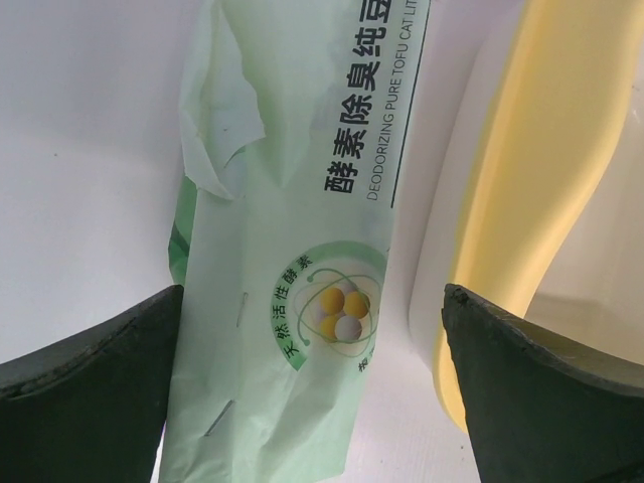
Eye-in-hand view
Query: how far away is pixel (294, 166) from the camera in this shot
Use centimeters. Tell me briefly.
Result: 12.8 cm or so.
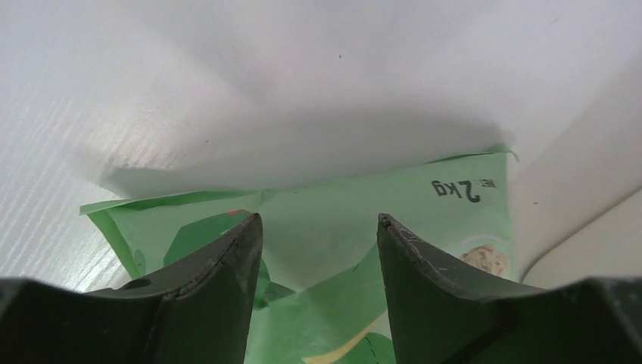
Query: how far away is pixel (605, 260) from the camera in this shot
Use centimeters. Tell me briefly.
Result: 25.2 cm or so.
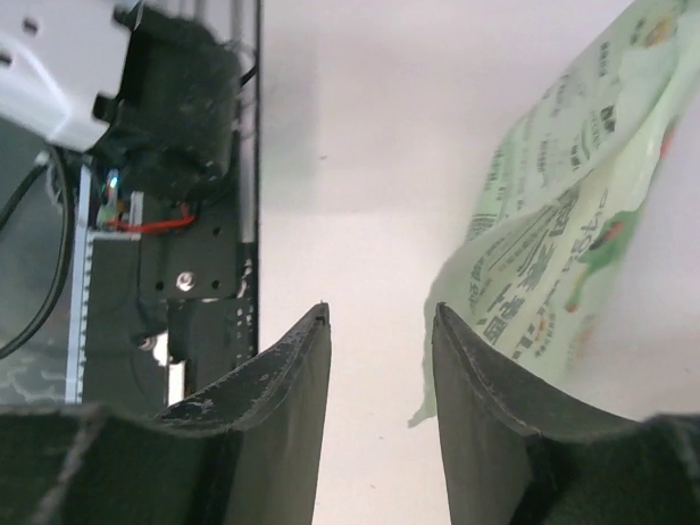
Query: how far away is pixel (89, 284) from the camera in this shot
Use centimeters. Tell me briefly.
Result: 37.1 cm or so.
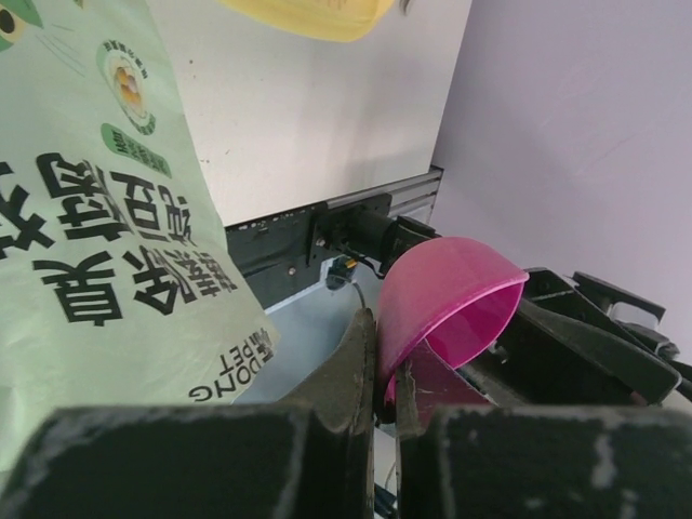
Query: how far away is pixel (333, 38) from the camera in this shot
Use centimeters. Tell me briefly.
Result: 36.3 cm or so.
